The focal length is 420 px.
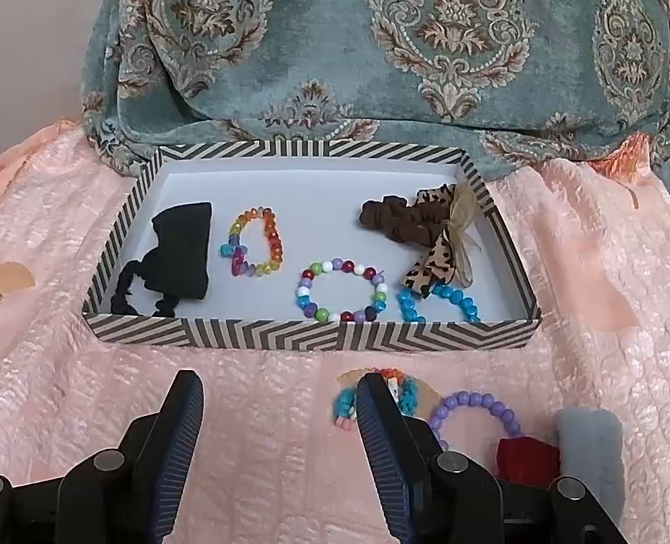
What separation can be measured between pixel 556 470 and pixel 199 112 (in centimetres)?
50.7

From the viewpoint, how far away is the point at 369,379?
0.368ft

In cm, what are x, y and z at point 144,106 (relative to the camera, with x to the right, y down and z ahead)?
(-22.4, -20.4, 43.7)

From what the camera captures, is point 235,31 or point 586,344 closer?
point 586,344

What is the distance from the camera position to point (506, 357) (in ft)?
0.943

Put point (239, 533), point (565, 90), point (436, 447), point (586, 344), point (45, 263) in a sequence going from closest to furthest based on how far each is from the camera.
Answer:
1. point (436, 447)
2. point (239, 533)
3. point (586, 344)
4. point (45, 263)
5. point (565, 90)

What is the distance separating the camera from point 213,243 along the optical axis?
13.79 inches

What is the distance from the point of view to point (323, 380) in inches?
10.61

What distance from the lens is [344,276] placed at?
13.12 inches

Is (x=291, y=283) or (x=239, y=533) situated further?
(x=291, y=283)

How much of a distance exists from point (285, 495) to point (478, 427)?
0.129m

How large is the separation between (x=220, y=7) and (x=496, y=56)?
1.129 ft

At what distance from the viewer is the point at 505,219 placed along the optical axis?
0.409 m

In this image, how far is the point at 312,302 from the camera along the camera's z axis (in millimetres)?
313

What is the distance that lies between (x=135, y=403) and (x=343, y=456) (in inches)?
5.45

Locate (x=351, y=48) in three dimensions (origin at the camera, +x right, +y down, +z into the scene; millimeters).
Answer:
(27, -264, 443)

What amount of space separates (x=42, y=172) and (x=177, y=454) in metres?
0.501

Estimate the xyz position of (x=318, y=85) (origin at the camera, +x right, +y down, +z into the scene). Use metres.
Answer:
(-0.014, -0.223, 0.465)

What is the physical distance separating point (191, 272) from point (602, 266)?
38.8 cm

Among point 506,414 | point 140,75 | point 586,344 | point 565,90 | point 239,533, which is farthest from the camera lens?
point 565,90

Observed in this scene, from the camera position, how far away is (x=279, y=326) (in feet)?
0.848

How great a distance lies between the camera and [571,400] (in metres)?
0.256

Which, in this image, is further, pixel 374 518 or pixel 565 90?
pixel 565 90
